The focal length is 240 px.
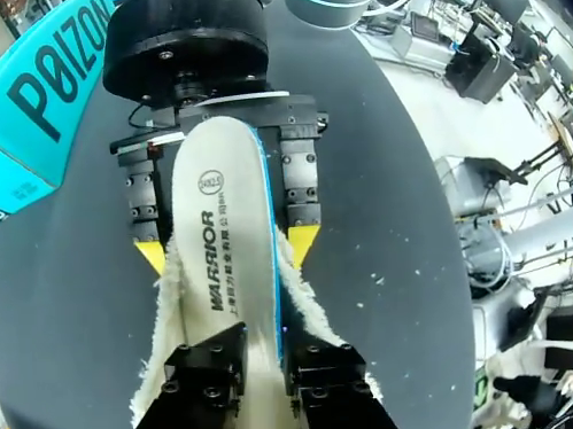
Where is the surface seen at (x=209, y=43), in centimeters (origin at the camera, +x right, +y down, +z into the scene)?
(-2.5, -6.2, 6.7)

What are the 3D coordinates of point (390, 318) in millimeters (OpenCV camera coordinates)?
(84, 79, 166)

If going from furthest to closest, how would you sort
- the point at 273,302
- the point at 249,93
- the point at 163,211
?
the point at 163,211
the point at 249,93
the point at 273,302

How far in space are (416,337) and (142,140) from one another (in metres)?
0.249

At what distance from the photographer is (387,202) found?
20.0 cm

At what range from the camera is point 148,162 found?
0.131 m

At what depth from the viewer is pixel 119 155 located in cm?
12.8

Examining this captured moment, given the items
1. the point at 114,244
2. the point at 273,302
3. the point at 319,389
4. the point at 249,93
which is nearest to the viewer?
the point at 319,389

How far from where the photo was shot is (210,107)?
0.123 meters

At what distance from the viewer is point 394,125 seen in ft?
0.766

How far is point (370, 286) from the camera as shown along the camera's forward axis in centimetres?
17.4

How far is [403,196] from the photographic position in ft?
0.666

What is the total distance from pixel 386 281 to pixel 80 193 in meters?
0.304

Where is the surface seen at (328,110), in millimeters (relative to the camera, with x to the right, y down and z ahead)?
(45, -107, 231)

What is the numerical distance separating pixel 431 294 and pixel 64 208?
371 millimetres

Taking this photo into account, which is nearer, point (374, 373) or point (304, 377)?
point (304, 377)

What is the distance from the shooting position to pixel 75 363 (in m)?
0.129

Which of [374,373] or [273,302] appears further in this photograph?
[374,373]

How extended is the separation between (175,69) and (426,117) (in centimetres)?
158.8

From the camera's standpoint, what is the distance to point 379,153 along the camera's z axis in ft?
0.712

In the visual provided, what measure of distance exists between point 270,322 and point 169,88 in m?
0.119

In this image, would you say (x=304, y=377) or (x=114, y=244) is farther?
(x=114, y=244)

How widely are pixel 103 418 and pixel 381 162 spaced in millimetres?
363
